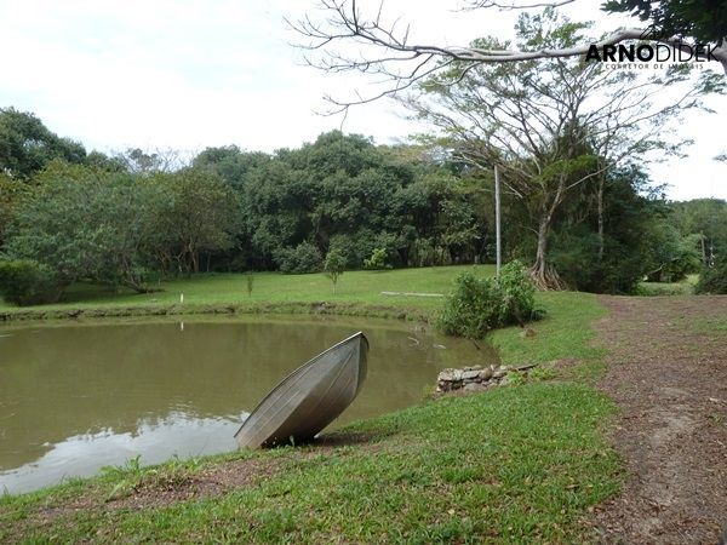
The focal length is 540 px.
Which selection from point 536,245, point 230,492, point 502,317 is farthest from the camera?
point 536,245

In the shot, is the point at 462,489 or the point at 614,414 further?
the point at 614,414

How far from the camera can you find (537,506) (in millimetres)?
3426

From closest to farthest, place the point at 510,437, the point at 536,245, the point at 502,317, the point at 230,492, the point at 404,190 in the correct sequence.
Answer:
1. the point at 230,492
2. the point at 510,437
3. the point at 502,317
4. the point at 536,245
5. the point at 404,190

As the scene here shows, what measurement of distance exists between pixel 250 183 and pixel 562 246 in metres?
21.6

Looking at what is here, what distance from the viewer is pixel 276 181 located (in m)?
34.3

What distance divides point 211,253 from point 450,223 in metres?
16.2

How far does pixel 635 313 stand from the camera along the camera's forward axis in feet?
45.3

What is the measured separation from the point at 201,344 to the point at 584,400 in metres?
11.1

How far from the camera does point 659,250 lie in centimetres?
2536

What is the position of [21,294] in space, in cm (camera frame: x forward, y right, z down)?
(2228, -1415, 93)

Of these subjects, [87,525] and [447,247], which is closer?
[87,525]

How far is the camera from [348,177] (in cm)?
3322

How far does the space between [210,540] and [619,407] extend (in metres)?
4.55

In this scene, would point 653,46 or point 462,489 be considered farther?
point 653,46

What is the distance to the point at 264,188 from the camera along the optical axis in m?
34.4

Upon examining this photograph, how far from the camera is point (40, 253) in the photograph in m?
23.3

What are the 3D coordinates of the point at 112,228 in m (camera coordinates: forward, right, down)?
(24.42, -11.39, -2.00)

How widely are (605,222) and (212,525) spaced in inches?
877

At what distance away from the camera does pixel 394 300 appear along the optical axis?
66.5ft

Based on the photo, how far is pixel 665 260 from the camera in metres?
27.4

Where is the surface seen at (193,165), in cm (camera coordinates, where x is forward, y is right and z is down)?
(4312, -1362, -858)

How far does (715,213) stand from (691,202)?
11.9 meters
